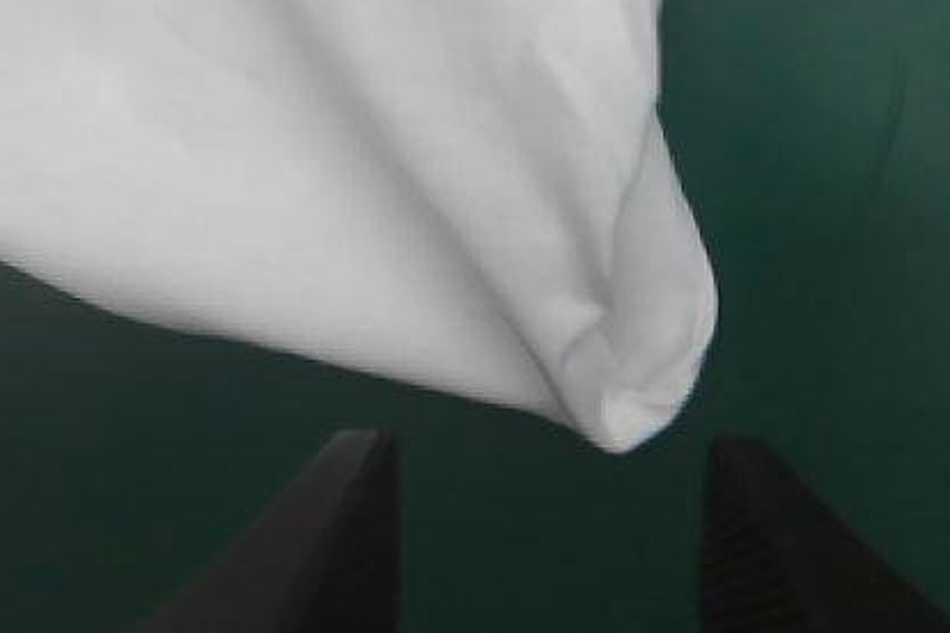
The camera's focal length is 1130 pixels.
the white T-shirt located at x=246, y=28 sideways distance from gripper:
Left 5.6 centimetres.
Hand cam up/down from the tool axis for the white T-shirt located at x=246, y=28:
Up.
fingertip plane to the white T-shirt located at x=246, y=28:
10.8 centimetres.
